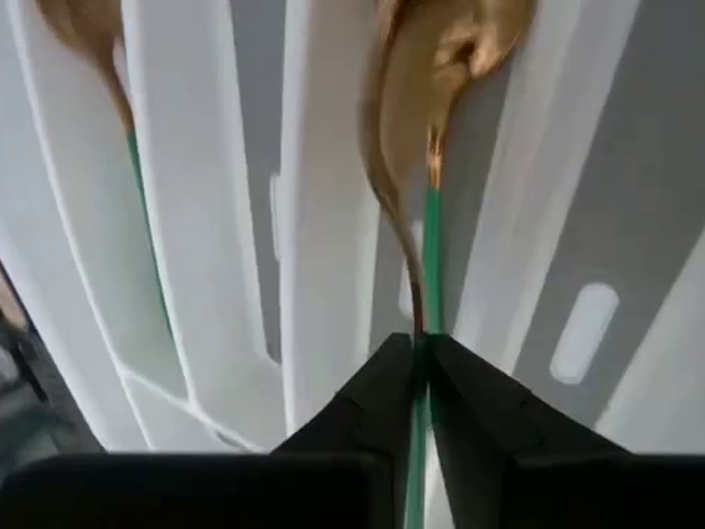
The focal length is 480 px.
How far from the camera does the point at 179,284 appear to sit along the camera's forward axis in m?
0.198

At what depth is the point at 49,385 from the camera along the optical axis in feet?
11.629

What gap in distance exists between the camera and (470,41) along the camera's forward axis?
11.4 cm

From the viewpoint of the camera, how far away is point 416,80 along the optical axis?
120 millimetres

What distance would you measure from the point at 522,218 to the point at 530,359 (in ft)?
0.182

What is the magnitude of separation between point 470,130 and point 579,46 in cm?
3.5

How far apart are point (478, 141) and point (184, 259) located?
123 millimetres

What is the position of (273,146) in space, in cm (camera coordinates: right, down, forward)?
(-2.8, -4.3, 17.7)

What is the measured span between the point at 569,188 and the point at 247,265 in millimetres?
143

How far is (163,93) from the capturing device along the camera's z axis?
0.523 feet

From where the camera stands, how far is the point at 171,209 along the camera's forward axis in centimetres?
18.0

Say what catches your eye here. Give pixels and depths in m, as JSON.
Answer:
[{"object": "slim green handle", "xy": [434, 253], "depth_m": 0.159}]

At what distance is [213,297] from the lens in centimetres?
21.4

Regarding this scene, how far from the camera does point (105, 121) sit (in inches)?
7.97

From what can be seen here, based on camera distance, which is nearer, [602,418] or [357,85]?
[357,85]

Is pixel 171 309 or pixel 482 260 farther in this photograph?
pixel 171 309

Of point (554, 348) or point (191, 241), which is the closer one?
point (554, 348)

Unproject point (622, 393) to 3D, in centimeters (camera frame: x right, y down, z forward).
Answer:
(8.8, 4.2, 15.0)
